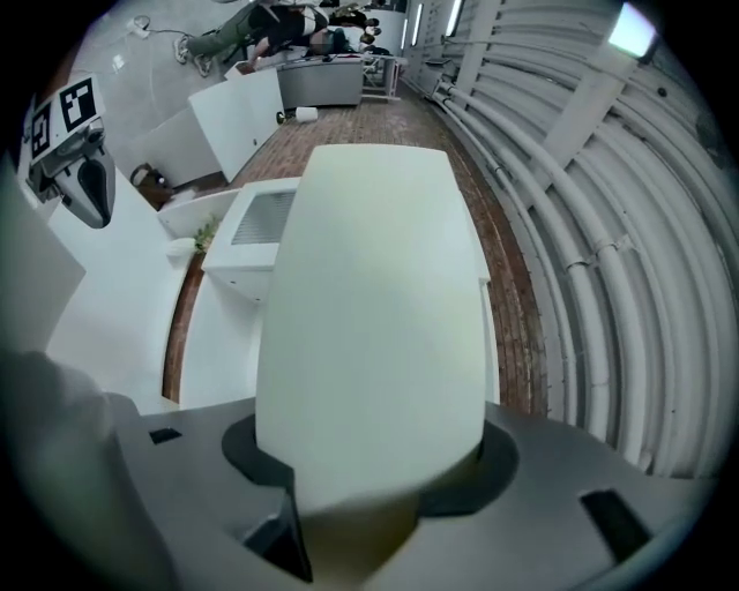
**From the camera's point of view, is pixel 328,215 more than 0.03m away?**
Yes.

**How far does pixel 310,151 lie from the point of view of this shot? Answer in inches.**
I'd estimate 39.5in.

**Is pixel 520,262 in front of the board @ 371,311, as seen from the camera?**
No.

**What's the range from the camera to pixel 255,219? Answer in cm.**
35.9cm.

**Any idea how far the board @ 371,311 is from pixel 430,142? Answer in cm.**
Around 184.2cm, point to point.

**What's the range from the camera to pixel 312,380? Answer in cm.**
Approximately 5.5cm.

